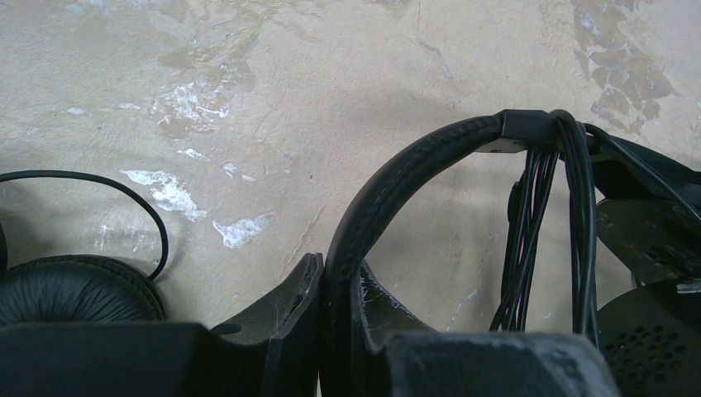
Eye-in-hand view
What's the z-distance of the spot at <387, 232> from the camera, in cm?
20.2 centimetres

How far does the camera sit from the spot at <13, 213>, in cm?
15.6 centimetres

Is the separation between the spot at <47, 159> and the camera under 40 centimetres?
yes

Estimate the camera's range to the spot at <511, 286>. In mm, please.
158 millimetres

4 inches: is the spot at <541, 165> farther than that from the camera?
yes

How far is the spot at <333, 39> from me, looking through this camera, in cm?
21.1 centimetres

